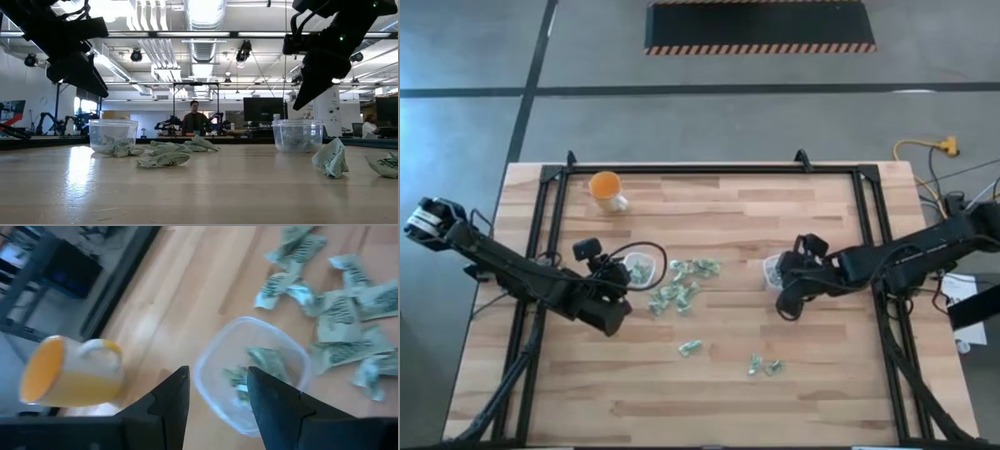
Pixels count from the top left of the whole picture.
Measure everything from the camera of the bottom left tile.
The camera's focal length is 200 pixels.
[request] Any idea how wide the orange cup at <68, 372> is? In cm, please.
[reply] 8.3 cm
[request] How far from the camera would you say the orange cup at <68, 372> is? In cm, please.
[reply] 22.4 cm
